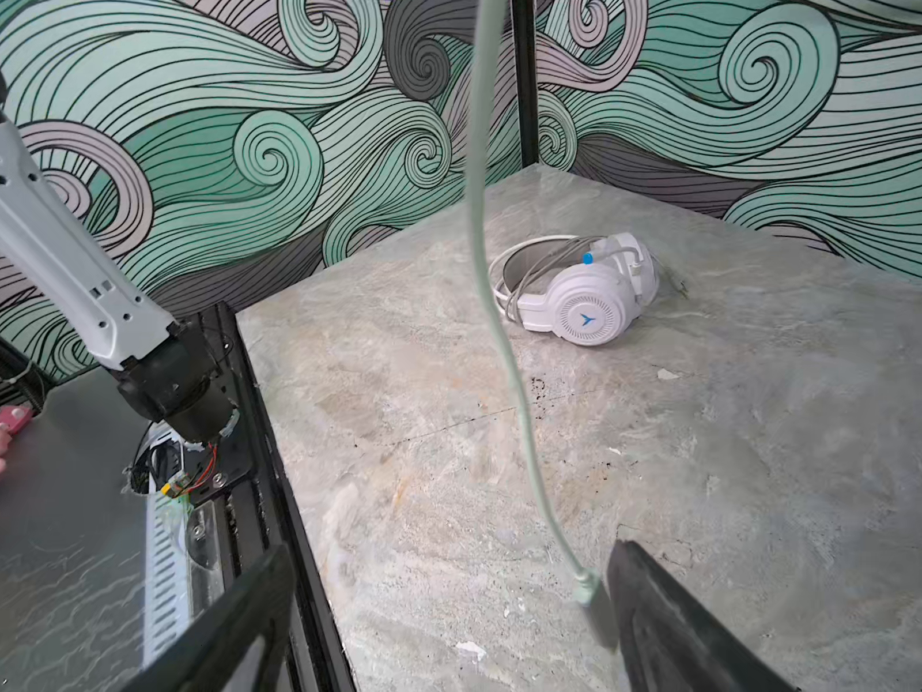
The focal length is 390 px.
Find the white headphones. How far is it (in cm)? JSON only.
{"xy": [597, 294], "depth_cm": 42.0}
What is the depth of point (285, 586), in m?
0.092
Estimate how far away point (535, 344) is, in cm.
50.2
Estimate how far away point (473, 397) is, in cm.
46.1
